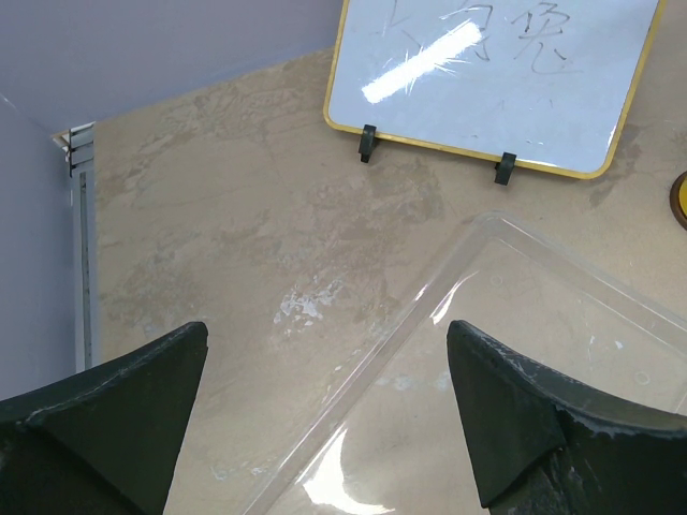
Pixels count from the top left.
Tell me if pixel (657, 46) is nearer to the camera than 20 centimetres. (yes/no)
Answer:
No.
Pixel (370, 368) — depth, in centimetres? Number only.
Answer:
38.4
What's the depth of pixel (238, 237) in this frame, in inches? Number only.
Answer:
18.1
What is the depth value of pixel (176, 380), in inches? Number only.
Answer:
4.8
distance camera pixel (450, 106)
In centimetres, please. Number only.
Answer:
43.1
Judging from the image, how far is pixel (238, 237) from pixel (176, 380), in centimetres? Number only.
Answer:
35.1
